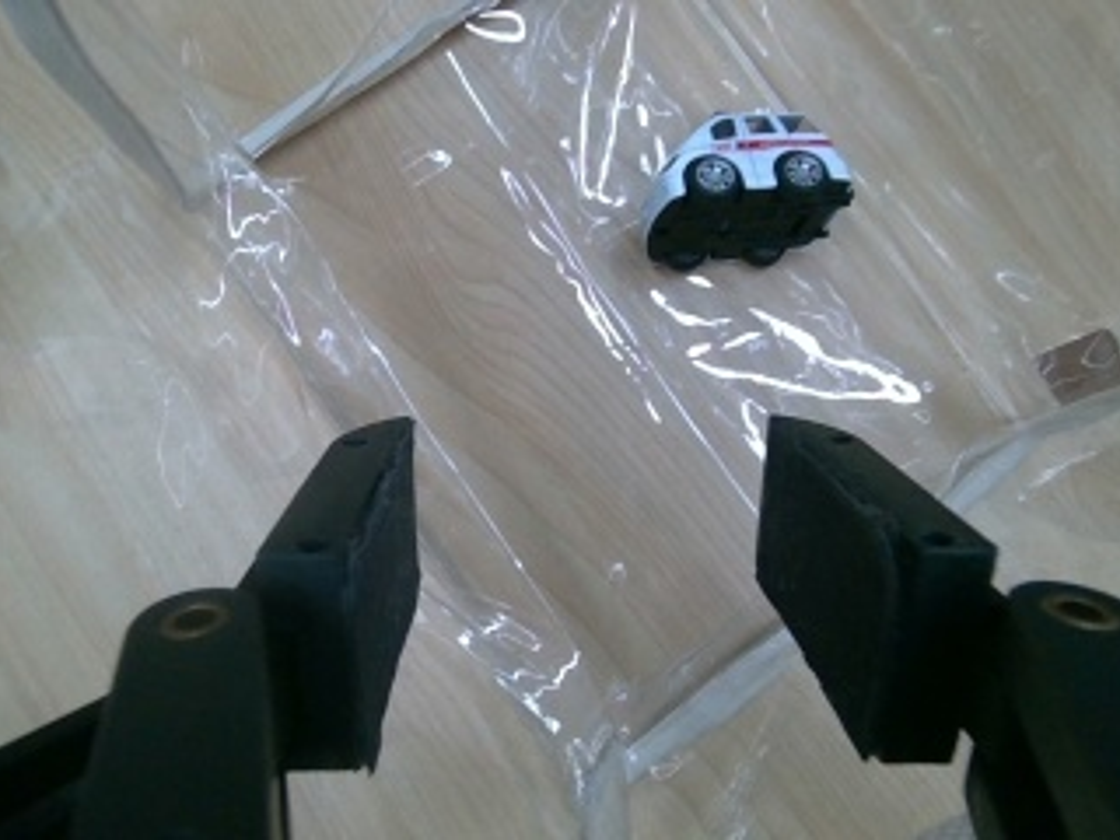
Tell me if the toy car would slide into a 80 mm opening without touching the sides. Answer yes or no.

Yes

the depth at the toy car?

227 mm

